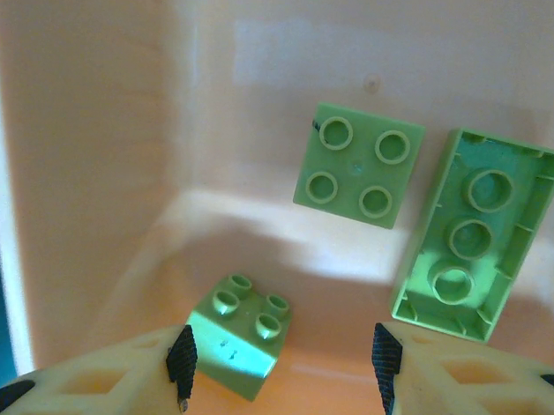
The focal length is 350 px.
> How far is the shallow orange plastic tub at pixel 92,174 from me, looking through this camera in m? Reply in plain English.
Roughly 0.094m from the viewpoint.
> How far is point 18,24 from me, looking through this camera in m? Reply in plain English.
Roughly 0.072m from the viewpoint.
> How far is point 298,325 from me, looking through this camera in m? Reply in plain English.
Roughly 0.136m from the viewpoint.
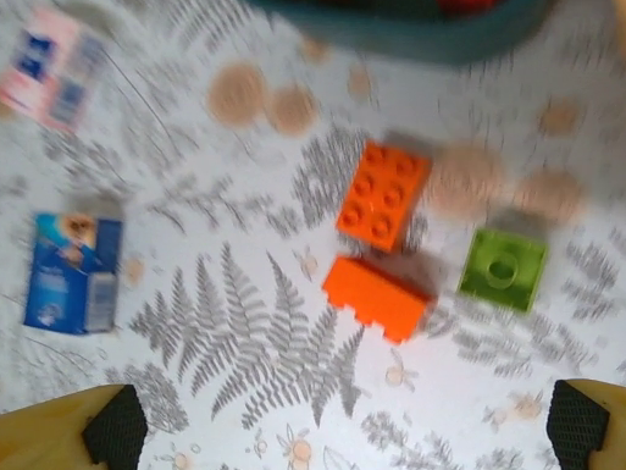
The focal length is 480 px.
> How far is the light green lego at pixel 503,267 from me, looking through this camera in m? Reply in plain English.
Roughly 0.204m from the viewpoint.
> How far is point 519,72 from me, looking through this camera in m? Reply in plain English.
Roughly 0.226m from the viewpoint.
> How far is point 515,322 from me, looking through this camera in m? Reply in plain English.
Roughly 0.220m from the viewpoint.
